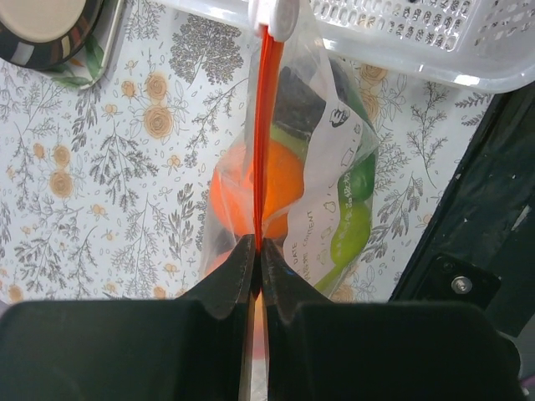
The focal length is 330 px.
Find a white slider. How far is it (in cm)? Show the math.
Location: (276, 12)
Endpoints: (249, 21), (297, 21)
Apparent size = 297 - 249 = 48 px
Actual size ~ 1.4 cm
Distance = focal length * actual size / apparent size = 330 * 1.4 / 48 = 9.6 cm
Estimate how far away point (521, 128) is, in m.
0.311
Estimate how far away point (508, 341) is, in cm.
35.2
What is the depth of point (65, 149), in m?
0.446
